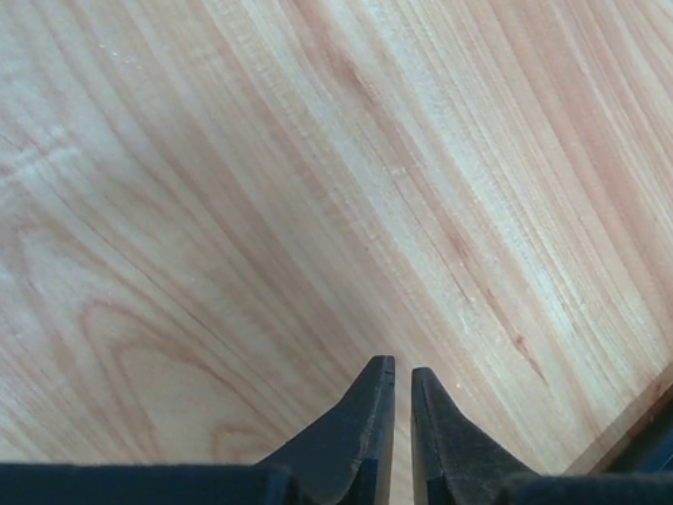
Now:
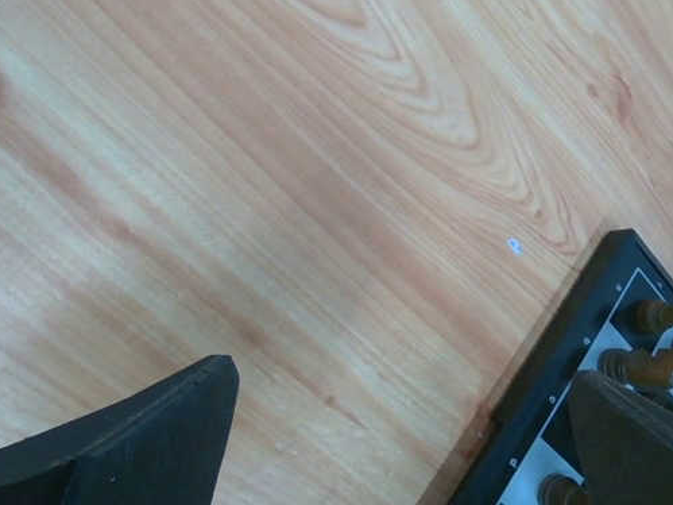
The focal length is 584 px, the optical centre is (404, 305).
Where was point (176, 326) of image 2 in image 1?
[381, 207]
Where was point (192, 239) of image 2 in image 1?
[420, 107]
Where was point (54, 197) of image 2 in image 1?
[282, 8]
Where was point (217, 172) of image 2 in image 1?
[463, 32]
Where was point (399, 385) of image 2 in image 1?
[589, 342]
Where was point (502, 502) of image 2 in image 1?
out of view
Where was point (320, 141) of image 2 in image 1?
[574, 29]
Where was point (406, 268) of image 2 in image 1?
[626, 207]
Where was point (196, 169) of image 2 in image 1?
[441, 22]
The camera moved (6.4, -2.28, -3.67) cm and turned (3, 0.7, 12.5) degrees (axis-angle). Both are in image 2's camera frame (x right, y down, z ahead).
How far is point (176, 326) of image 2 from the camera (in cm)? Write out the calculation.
Same point in image 1: (381, 207)
Lens distortion: small
Without the rotation = (381, 207) rotated by (-3, -0.7, -12.5) degrees = (357, 246)
Shift in x = 357 - 176 = 181 px
Pixels from centre = 357 - 404 = -47 px
Depth = (focal length * move right - pixels from centre * move ahead) / shift = (584 * 6.4 - (-47) * (-3.67)) / 181 = (3737.6 - 172.49) / 181 = 3565.11 / 181 = 19.7 cm
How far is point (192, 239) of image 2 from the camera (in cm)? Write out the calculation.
Same point in image 1: (420, 107)
Lens distortion: small
Without the rotation = (420, 107) rotated by (-3, -0.7, -12.5) degrees = (373, 142)
Shift in x = 373 - 192 = 181 px
Pixels from centre = 373 - 404 = -31 px
Depth = (focal length * move right - pixels from centre * move ahead) / shift = (584 * 6.4 - (-31) * (-3.67)) / 181 = (3737.6 - 113.77) / 181 = 3623.83 / 181 = 20.0 cm
